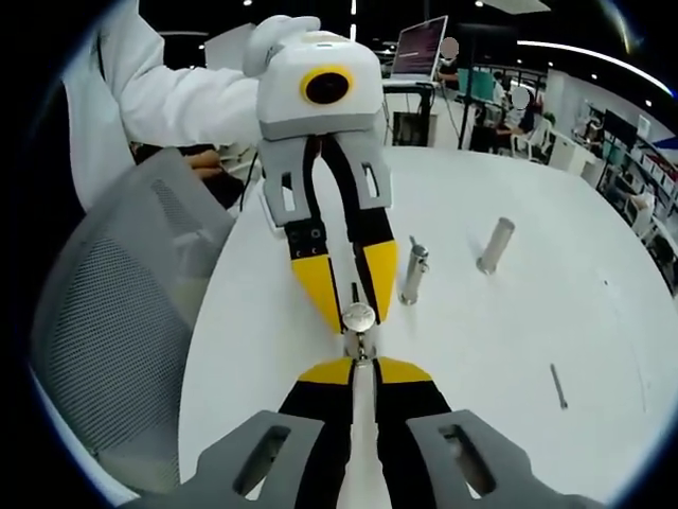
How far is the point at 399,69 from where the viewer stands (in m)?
0.60

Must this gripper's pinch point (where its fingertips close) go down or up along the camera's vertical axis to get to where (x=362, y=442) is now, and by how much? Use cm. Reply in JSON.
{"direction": "down", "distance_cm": 6.9}

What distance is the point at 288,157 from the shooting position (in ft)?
0.41

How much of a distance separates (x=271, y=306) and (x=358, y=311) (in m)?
0.12

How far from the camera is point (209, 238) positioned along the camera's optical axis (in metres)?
0.27

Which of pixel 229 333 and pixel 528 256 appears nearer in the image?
pixel 229 333

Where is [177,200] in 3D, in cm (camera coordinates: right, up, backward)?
(-23.3, 7.7, -22.3)

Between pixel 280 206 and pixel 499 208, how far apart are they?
1.154ft

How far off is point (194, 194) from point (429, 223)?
0.33 metres

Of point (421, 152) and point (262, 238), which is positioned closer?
point (262, 238)

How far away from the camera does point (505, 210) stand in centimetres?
31.2

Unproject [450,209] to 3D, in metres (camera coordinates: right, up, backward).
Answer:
(0.147, 0.075, -0.310)

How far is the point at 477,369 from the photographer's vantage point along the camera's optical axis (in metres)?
0.15

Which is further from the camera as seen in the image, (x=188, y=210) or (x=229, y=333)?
(x=188, y=210)

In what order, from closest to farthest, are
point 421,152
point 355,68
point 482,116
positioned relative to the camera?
point 355,68 → point 421,152 → point 482,116

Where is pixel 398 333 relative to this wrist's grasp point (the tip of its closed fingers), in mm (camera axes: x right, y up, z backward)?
(35, -2, -57)

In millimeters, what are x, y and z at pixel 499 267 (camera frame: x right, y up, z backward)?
(175, -10, -228)

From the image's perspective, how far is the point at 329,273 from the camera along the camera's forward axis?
12.0 centimetres

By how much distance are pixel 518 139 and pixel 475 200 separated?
6.718 ft

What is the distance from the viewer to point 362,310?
12.8 cm

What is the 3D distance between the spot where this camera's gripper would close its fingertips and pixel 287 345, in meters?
0.08

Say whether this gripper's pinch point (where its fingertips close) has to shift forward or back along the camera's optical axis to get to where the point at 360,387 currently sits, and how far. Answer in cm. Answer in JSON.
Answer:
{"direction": "forward", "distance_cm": 2.6}

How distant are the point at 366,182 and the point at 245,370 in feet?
0.58

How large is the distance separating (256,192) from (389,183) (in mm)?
320

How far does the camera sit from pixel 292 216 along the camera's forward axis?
122 millimetres

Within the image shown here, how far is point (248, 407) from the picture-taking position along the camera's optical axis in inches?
5.36

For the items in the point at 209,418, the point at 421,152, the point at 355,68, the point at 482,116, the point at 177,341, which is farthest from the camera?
the point at 482,116
